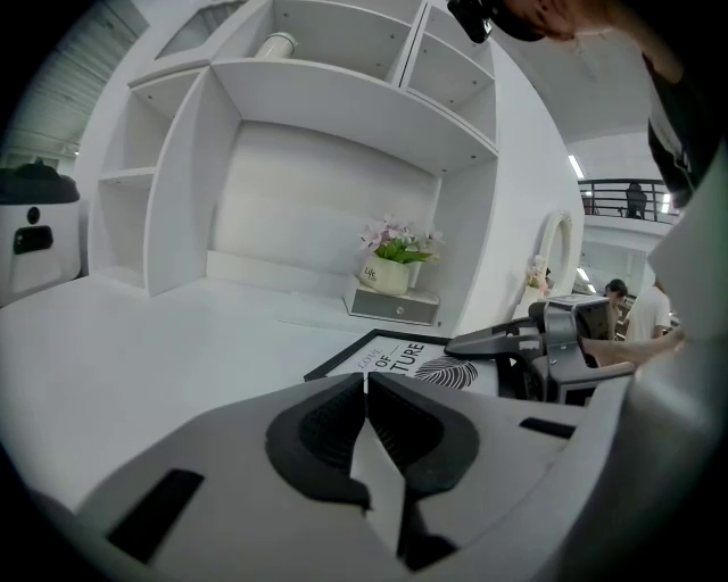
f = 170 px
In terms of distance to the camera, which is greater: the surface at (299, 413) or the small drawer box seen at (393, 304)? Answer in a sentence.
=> The farther one is the small drawer box seen at (393, 304).
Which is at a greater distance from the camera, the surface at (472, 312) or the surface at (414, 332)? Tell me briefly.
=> the surface at (472, 312)
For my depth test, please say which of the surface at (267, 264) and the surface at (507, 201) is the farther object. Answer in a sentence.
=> It would be the surface at (507, 201).
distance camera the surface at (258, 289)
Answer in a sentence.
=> The camera is 43.9 cm from the surface at (258, 289).
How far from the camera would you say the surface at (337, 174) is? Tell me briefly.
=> About 45.2 cm.
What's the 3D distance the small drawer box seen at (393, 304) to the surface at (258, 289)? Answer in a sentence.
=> They're about 36.7 cm apart.
